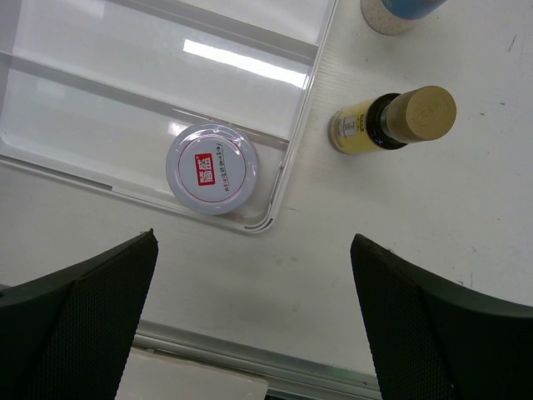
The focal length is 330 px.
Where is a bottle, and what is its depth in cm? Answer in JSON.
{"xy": [387, 122], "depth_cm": 18.8}
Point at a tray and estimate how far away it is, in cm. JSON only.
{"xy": [104, 79], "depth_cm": 29.5}
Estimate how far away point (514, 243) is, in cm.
34.0
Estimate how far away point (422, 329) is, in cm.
8.2
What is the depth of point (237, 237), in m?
0.329
